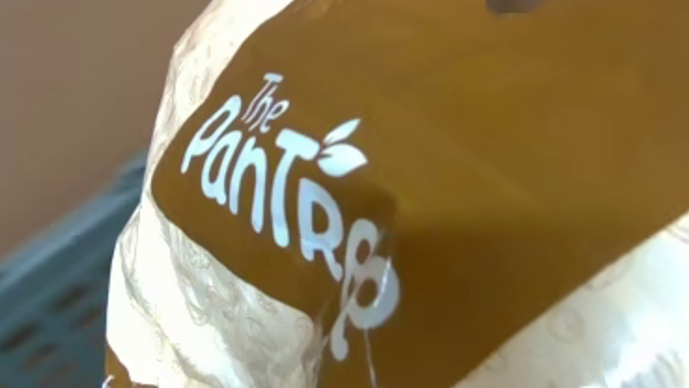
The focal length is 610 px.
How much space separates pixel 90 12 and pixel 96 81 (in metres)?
0.04

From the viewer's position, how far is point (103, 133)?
1.310 ft

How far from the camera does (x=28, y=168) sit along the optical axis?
0.37 metres

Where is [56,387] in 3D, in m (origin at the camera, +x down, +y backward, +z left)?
(0.129, -0.391, 0.192)

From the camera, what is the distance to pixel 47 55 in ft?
1.15

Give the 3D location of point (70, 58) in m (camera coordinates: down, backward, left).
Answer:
(-0.081, -0.360, 0.165)

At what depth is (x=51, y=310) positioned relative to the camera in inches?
14.23

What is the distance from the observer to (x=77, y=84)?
1.220ft

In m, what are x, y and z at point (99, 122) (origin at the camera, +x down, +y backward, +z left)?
(-0.047, -0.395, 0.161)

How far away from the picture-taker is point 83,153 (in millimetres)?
394

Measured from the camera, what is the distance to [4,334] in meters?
0.34

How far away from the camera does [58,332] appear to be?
1.224 ft

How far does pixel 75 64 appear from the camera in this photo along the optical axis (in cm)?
36.5
